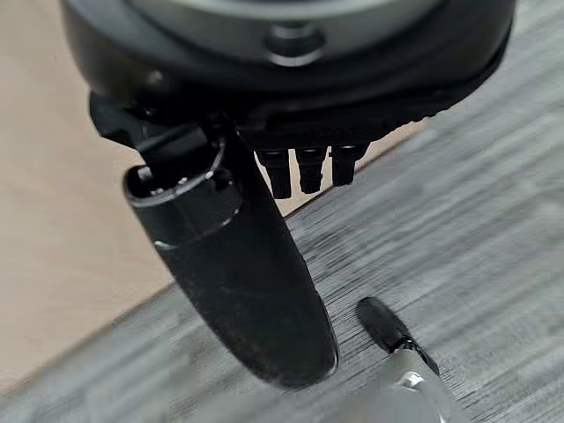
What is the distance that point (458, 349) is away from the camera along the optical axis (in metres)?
0.522

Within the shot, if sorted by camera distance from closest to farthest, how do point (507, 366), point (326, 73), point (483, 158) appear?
point (326, 73), point (507, 366), point (483, 158)

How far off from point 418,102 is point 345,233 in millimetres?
595

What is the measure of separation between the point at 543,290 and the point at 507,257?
0.082m

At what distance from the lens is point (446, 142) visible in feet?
2.101

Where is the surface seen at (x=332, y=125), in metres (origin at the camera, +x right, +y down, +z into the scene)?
(0.013, -0.023, 0.064)

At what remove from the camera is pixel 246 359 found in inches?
2.65

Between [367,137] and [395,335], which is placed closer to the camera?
[367,137]

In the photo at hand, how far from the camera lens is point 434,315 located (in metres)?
0.548

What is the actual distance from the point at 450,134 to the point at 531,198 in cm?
21.8

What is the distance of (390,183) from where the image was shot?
64.7 centimetres

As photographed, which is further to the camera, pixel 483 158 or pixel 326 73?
pixel 483 158

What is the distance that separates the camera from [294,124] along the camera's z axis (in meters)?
0.063

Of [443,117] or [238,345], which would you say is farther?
[443,117]

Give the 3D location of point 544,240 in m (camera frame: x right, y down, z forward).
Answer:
(0.533, 0.039, 0.536)

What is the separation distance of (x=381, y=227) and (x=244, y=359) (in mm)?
608

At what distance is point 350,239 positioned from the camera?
634mm

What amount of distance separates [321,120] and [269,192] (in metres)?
0.021

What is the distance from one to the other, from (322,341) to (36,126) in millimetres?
356

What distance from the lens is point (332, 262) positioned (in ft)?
2.067

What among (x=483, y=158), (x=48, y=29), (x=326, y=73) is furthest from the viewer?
(x=483, y=158)

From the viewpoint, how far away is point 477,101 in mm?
649

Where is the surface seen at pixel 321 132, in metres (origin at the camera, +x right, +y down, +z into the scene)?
(0.010, -0.022, 0.067)
